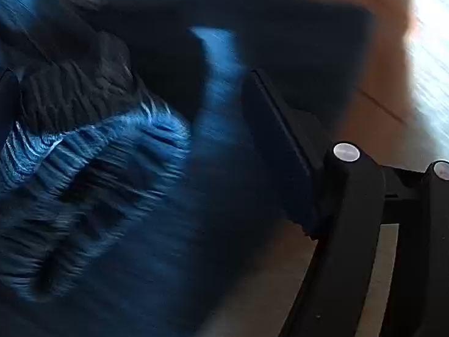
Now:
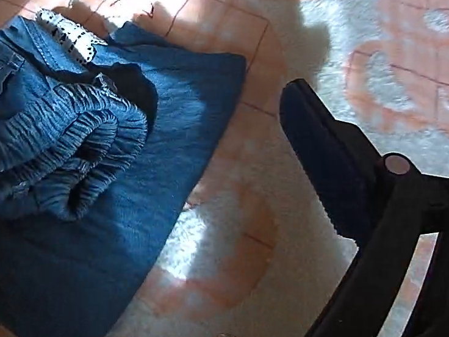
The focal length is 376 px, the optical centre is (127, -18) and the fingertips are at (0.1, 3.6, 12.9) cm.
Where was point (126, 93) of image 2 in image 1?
[155, 72]
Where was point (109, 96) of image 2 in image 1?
[118, 95]
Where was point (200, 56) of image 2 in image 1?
out of view
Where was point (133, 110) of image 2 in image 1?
[162, 116]
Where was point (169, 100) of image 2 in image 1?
[231, 83]
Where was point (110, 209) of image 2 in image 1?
[119, 278]
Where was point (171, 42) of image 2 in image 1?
out of view
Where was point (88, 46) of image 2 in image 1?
out of view
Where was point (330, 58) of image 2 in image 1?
out of view
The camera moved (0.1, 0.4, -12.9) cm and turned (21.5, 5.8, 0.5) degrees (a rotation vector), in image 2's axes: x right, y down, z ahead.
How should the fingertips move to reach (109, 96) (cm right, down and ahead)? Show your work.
In image 1: (118, 95)
Lens distortion: small
Without the rotation = (118, 95) rotated by (-21.5, -5.8, -0.5) degrees = (75, 281)
Disparity in y = 281 − 96 = 185 px
Pixels from centre = 281 − (-18) = 299 px
Depth = (focal length × move down − pixels from centre × move ahead) ÷ disparity = (376 × 0.4 − 299 × (-12.9)) ÷ 185 = (150.4 − (-3857.1)) ÷ 185 = 4007.5 ÷ 185 = 21.7 cm
Right of the camera ≈ -1.1 cm
Down from the camera ≈ 6.8 cm
From the fingertips = (right, down, depth) − fingertips = (-1.1, 6.8, 21.7) − (0.1, 3.6, 12.9) = (-1.2, 3.2, 8.8) cm
Is that point where the fingertips would close? no
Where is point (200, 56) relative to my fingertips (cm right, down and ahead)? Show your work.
In image 1: out of view, so can't triangulate
Depth ≈ 26.1 cm
Right of the camera ≈ 5.2 cm
Down from the camera ≈ 5.3 cm
From the fingertips = (right, down, depth) − fingertips = (5.2, 5.3, 26.1) − (0.1, 3.6, 12.9) = (5.1, 1.7, 13.2) cm
Is that point where the fingertips would close? no
